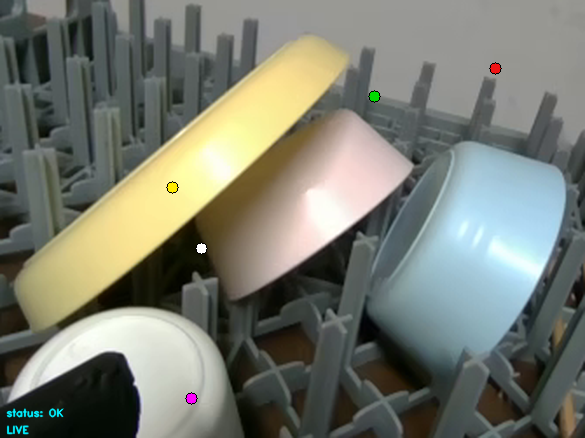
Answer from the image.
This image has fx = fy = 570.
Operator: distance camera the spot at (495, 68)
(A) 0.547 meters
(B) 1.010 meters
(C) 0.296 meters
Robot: A
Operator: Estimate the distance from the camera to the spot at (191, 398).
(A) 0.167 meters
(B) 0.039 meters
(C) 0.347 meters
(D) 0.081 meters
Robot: A
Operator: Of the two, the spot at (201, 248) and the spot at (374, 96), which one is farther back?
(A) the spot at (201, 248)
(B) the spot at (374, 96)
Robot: B
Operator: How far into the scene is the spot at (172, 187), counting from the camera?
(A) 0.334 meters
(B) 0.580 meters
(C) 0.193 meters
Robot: C
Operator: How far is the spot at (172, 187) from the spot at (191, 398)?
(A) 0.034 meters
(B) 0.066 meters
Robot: B
